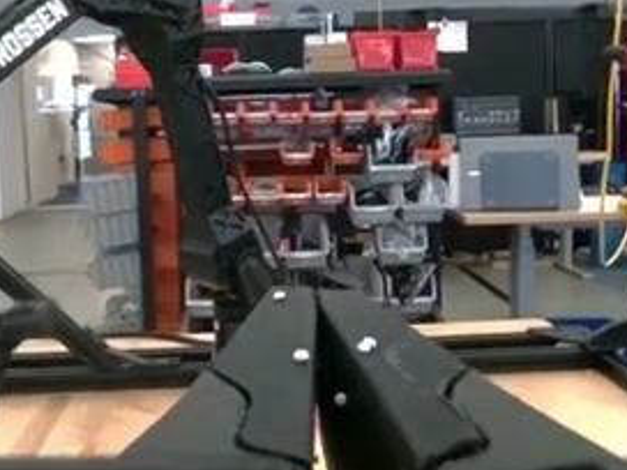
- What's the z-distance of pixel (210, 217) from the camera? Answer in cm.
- 72.2 cm.
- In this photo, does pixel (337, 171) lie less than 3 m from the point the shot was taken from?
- Yes.
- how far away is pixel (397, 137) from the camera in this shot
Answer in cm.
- 225.4 cm.
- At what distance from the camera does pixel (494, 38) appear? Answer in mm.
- 3904 mm.
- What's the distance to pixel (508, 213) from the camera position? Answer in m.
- 2.280 m.
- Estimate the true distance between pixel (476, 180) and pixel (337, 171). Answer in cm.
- 41.8 cm.
